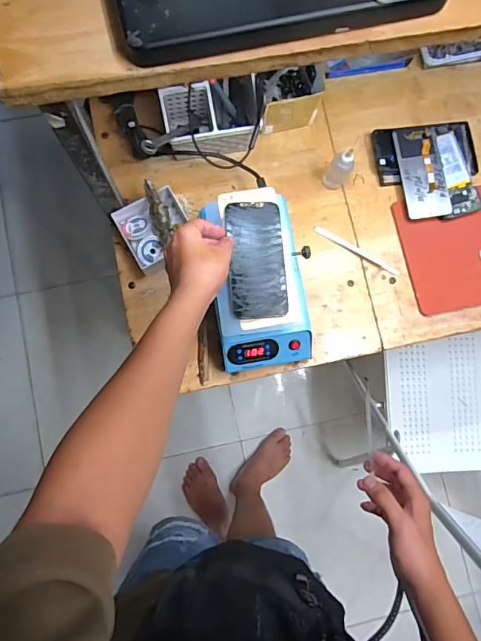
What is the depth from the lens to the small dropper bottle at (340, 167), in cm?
71.0
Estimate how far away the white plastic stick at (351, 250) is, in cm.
75.4
